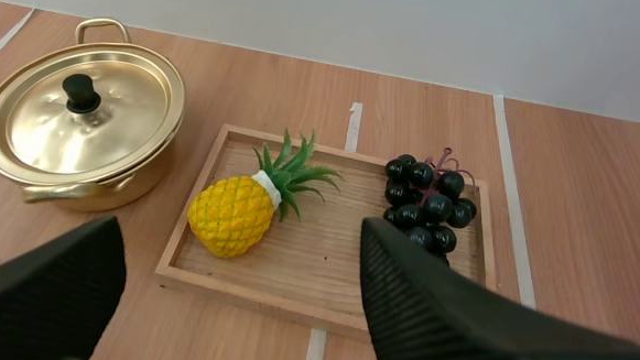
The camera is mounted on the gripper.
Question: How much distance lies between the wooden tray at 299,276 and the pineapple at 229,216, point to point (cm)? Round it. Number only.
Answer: 8

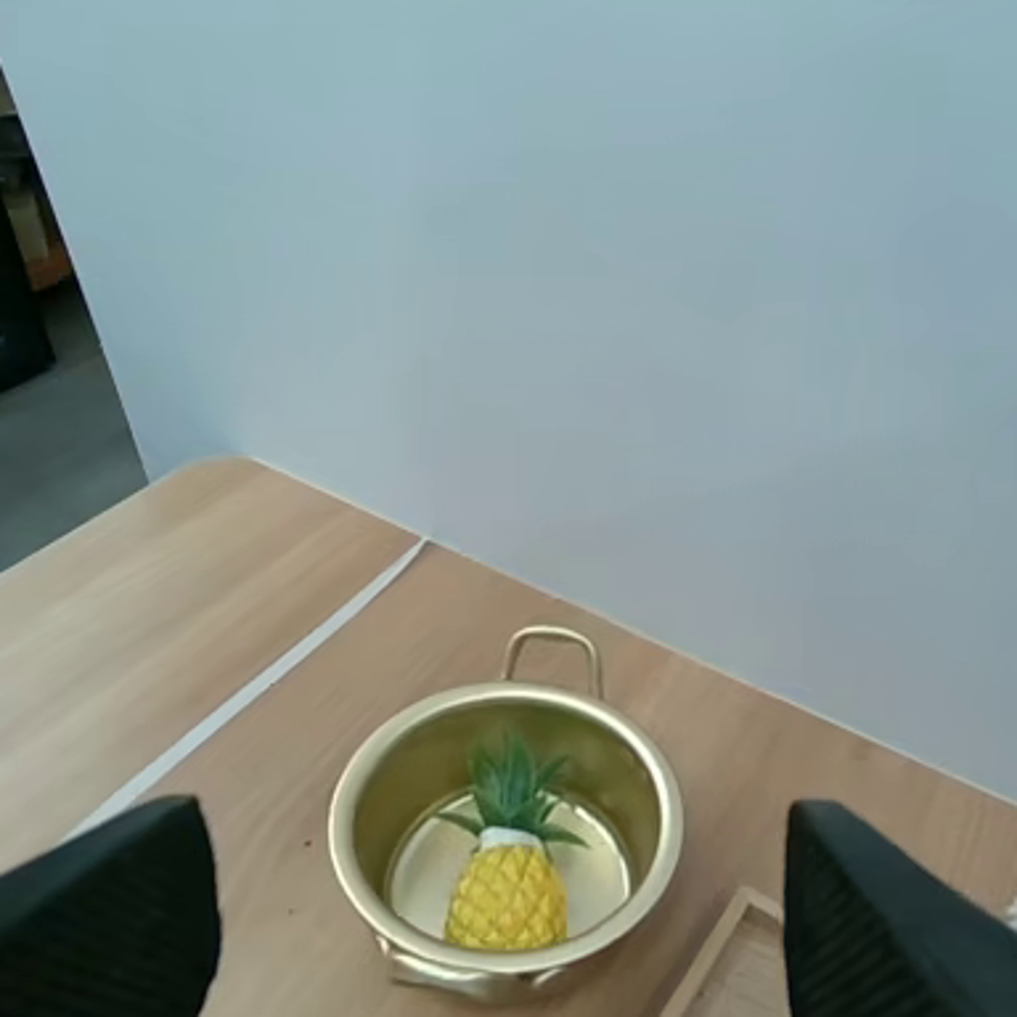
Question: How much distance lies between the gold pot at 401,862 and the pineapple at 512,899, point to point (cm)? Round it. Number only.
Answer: 9

